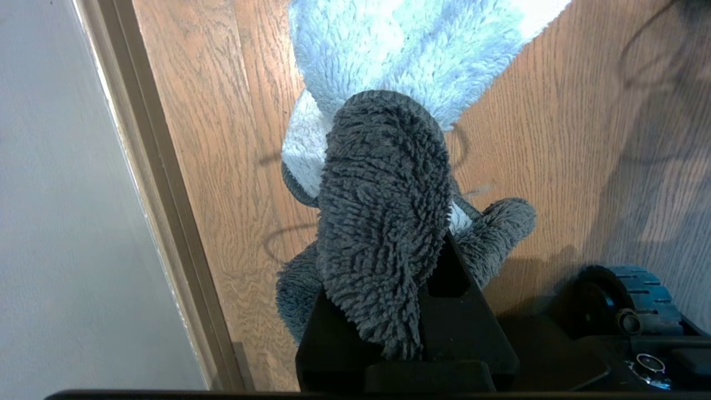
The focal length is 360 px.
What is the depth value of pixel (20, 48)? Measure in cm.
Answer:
Around 32.0 centimetres.
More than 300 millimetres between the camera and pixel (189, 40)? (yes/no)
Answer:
Yes.
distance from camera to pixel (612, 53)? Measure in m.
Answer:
Looks like 0.441 metres.
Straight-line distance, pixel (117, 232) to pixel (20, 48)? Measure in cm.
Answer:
19.9 centimetres or so.
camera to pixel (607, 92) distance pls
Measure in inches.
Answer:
Estimated at 18.1 inches.
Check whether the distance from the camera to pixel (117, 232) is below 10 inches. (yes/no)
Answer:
No.
